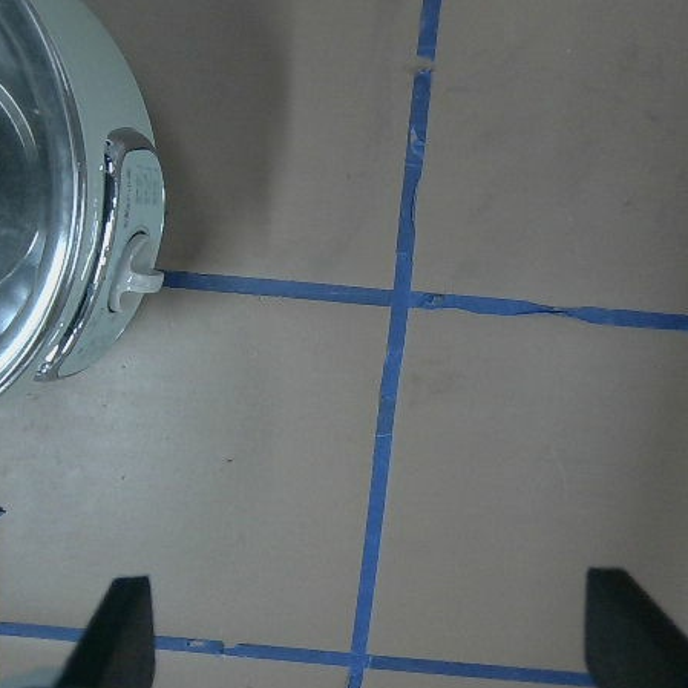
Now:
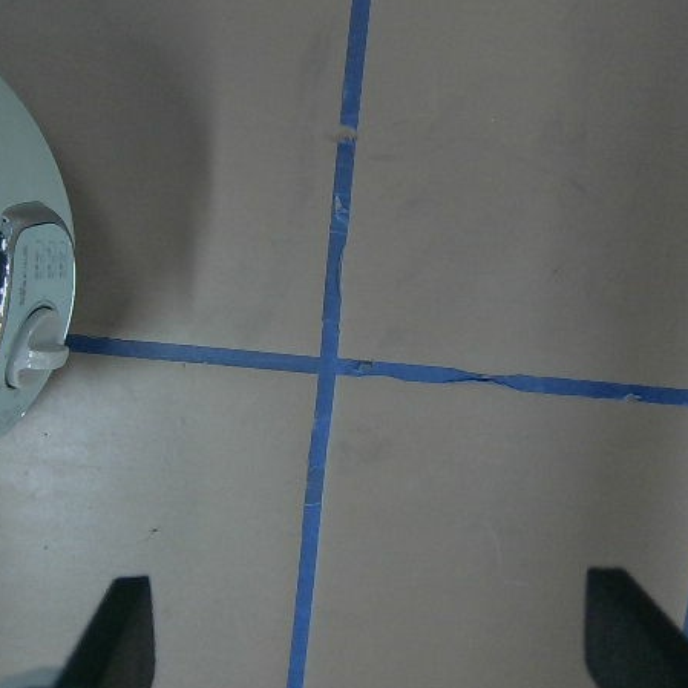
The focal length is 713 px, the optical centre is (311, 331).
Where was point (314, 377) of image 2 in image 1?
[387, 310]
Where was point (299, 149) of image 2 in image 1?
[376, 81]
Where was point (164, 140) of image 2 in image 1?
[241, 72]
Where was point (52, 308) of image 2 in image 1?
[147, 234]
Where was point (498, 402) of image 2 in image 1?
[568, 334]
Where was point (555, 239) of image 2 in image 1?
[628, 171]
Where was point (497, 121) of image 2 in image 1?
[574, 52]
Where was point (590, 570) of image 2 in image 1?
[653, 498]
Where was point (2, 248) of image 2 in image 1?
[109, 171]
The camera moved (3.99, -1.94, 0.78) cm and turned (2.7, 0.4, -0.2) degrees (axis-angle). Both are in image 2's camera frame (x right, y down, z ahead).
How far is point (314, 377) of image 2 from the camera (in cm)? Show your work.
Same point in image 1: (387, 310)
Lens distortion: small
Corrected for the turn = (387, 310) rotated by (-2.7, -0.4, 0.2) degrees = (382, 344)
Parallax in x = 382 - 314 = 68 px
Pixels from centre = 382 - 311 = 71 px
Depth = (focal length · move right - pixels from centre · move ahead) / parallax = (713 · 3.99 - 71 · 0.78) / 68 = (2844.87 - 55.38) / 68 = 2789.49 / 68 = 41.0 cm
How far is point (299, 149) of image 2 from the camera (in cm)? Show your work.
Same point in image 1: (376, 81)
Lens distortion: small
Corrected for the turn = (376, 81) rotated by (-2.7, -0.4, 0.2) degrees = (371, 118)
Parallax in x = 371 - 299 = 72 px
Pixels from centre = 371 - 311 = 60 px
Depth = (focal length · move right - pixels from centre · move ahead) / parallax = (713 · 3.99 - 60 · 0.78) / 72 = (2844.87 - 46.8) / 72 = 2798.07 / 72 = 38.9 cm
